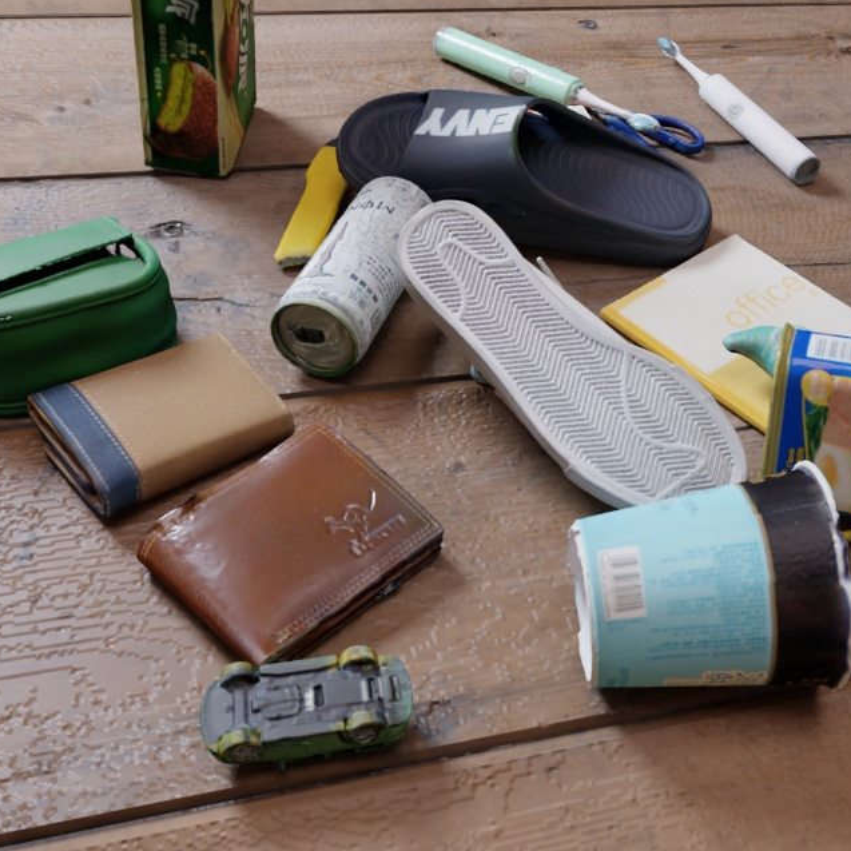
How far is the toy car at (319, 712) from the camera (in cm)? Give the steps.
Edges: (200, 721), (412, 692)
Real span parallel to the image plane ≈ 9.4 cm
Apparent span = √((412 - 200)² + (721 - 692)²) = 214 px
Focal length ≈ 1230 px
Distance from the camera = focal length × real span / apparent span = 1230 × 9.4 / 214 = 54.0 cm
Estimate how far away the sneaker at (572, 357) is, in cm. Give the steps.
Edges: (410, 218), (743, 481)
Real span parallel to the image plane ≈ 24.5 cm
Apparent span = √((743 - 410)² + (481 - 218)²) = 424 px
Distance from the camera = focal length × real span / apparent span = 1230 × 24.5 / 424 = 71.1 cm
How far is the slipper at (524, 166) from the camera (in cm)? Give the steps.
Edges: (346, 119), (709, 237)
Real span parallel to the image plane ≈ 26.1 cm
Apparent span = √((709 - 346)² + (237 - 119)²) = 382 px
Distance from the camera = focal length × real span / apparent span = 1230 × 26.1 / 382 = 84.0 cm
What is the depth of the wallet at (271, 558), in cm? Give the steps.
Edges: (193, 616), (389, 475)
Real span parallel to the image plane ≈ 12.1 cm
Apparent span = √((389 - 193)² + (616 - 475)²) = 241 px
Distance from the camera = focal length × real span / apparent span = 1230 × 12.1 / 241 = 61.8 cm
